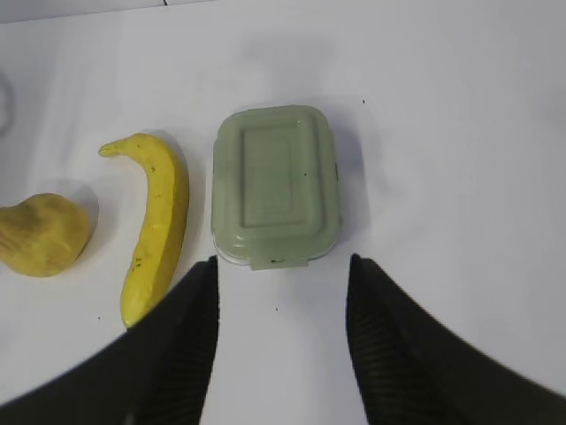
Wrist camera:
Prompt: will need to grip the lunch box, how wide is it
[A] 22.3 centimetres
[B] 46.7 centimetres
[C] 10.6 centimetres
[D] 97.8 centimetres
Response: C

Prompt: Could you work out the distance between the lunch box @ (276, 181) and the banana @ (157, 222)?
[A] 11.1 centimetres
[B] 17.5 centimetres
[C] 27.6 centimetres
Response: A

